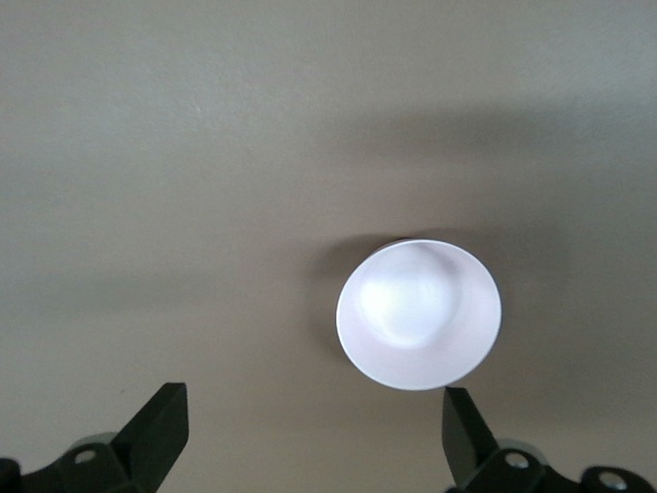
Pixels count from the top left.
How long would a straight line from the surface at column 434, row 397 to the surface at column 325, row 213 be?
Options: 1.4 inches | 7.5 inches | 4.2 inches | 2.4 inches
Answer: 7.5 inches
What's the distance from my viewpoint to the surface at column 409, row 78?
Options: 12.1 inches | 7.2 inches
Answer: 12.1 inches
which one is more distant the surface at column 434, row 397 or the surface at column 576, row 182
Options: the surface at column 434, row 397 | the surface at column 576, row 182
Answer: the surface at column 434, row 397
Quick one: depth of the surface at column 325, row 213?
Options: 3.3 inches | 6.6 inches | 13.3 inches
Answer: 13.3 inches
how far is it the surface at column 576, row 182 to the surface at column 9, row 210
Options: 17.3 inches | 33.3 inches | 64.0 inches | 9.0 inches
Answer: 17.3 inches
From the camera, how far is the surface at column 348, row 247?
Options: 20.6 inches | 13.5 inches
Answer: 13.5 inches
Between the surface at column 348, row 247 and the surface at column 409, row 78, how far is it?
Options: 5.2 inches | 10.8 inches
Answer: 5.2 inches
